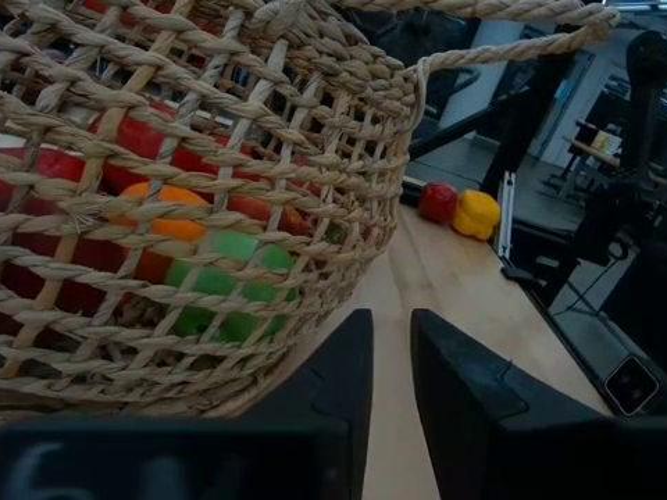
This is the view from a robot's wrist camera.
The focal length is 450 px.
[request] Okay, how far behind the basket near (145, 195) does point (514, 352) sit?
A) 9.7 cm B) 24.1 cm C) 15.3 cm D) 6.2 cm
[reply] B
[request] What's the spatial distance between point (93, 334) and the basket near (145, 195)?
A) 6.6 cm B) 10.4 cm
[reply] A
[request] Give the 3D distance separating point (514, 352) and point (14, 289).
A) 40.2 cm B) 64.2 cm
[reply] A
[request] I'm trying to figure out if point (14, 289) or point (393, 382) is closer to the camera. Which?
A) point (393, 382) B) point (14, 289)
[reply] B
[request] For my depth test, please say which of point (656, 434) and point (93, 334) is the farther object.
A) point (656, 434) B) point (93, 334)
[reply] B
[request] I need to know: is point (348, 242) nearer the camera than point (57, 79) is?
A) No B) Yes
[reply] A
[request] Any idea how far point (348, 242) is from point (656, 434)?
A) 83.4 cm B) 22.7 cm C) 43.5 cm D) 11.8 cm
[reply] B
